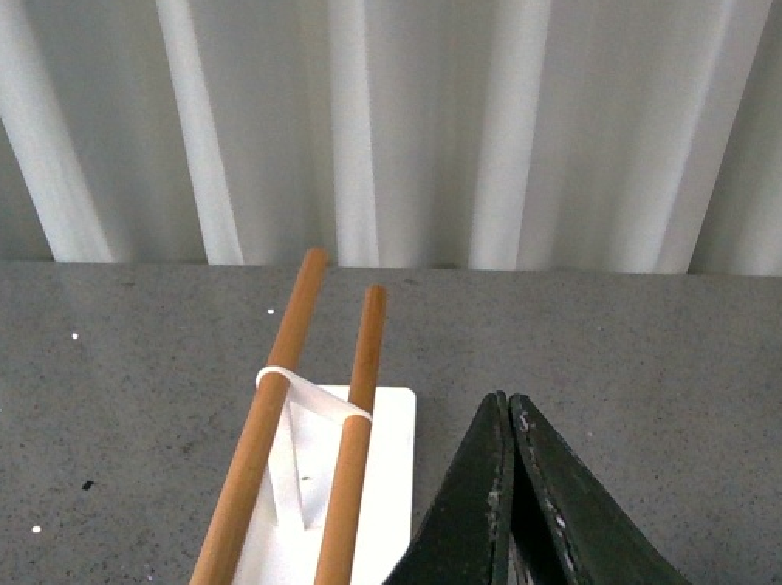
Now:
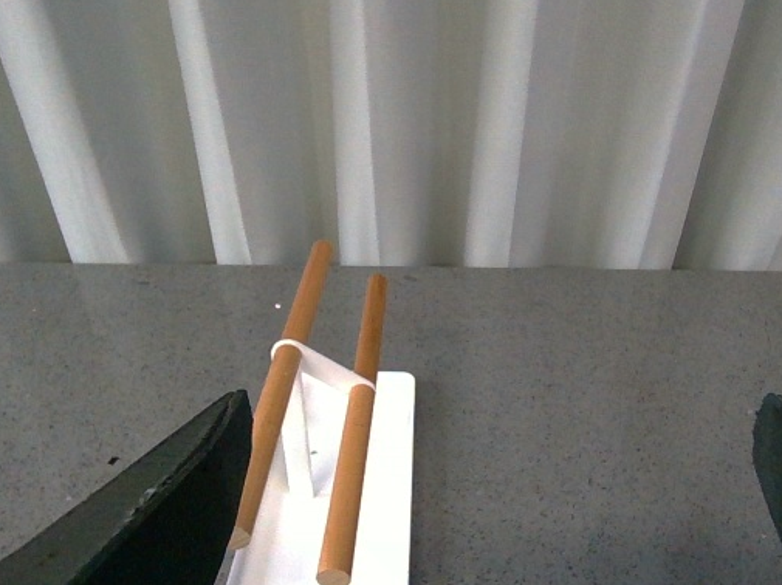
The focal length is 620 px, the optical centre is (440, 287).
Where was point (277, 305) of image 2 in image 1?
[270, 310]
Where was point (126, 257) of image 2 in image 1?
[111, 256]
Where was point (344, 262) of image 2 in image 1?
[342, 263]
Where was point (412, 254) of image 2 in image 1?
[414, 255]
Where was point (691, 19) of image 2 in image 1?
[718, 8]
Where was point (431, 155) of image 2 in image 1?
[435, 152]
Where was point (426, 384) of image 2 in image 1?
[428, 400]
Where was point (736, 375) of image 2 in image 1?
[759, 393]
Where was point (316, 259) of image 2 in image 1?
[308, 270]
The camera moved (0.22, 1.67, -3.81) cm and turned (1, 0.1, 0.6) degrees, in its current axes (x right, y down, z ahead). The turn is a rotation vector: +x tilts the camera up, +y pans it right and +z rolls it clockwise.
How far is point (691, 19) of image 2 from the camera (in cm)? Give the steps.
Same point in image 1: (718, 8)
Lens distortion: small
Corrected for the turn = (718, 8) rotated by (-1, -0.1, -0.6) degrees = (712, 18)
Parallax in x = 712 − 691 = 21 px
Pixels from centre = 712 − 440 = 272 px
Depth = (focal length × move right − pixels from centre × move ahead) ÷ parallax = (620 × 0.22 − 272 × (-3.81)) ÷ 21 = (136.4 − (-1036.32)) ÷ 21 = 1172.72 ÷ 21 = 55.8 cm
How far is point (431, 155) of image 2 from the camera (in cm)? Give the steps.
Same point in image 1: (435, 152)
Lens distortion: small
Corrected for the turn = (435, 152) rotated by (-1, -0.1, -0.6) degrees = (433, 163)
Parallax in y = 163 − 155 = 8 px, too small to triangulate
Estimated depth ≈ 64.4 cm
